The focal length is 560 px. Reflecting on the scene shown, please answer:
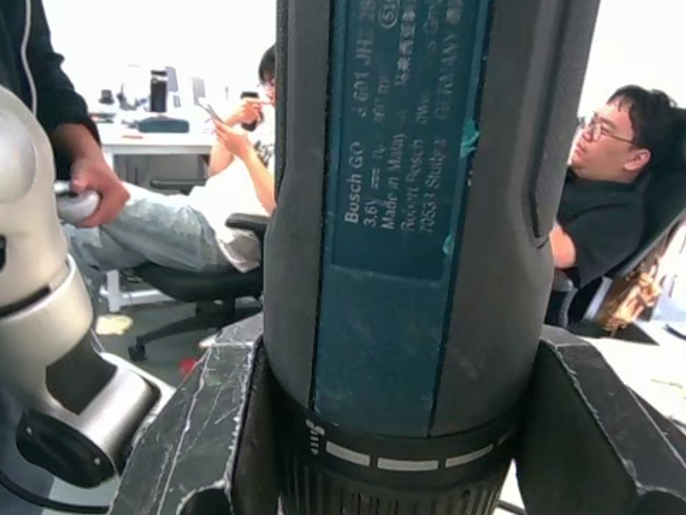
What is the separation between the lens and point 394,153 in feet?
0.198

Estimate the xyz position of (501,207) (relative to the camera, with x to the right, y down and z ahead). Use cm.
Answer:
(1.7, -0.5, 6.1)

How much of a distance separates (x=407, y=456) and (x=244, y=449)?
0.022 m

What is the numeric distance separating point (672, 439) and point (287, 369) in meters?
0.046

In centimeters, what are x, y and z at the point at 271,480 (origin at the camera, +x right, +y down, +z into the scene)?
(-1.0, 3.1, 7.8)

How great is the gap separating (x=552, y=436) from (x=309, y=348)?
3.4 cm

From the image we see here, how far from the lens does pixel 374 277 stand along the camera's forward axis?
6.4 cm

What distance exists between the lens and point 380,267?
0.063 meters

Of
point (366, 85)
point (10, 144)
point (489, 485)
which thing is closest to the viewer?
point (366, 85)

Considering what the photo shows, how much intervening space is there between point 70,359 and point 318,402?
0.275 metres

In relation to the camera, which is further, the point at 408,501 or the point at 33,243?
the point at 33,243

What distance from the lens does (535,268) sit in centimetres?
6.5

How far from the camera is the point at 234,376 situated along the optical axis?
0.072 m

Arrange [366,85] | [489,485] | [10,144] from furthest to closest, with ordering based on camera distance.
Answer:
[10,144] > [489,485] > [366,85]

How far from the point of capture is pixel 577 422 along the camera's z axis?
0.218 feet

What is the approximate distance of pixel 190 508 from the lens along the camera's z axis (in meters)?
0.057

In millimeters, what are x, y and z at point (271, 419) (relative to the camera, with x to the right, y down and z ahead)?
(-10, 23, 79)

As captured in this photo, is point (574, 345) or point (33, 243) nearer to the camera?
point (574, 345)

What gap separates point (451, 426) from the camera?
70 millimetres

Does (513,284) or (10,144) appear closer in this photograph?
(513,284)

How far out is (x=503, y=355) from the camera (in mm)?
68

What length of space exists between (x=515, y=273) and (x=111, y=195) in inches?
32.74

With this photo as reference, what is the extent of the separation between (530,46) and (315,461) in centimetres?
5.7
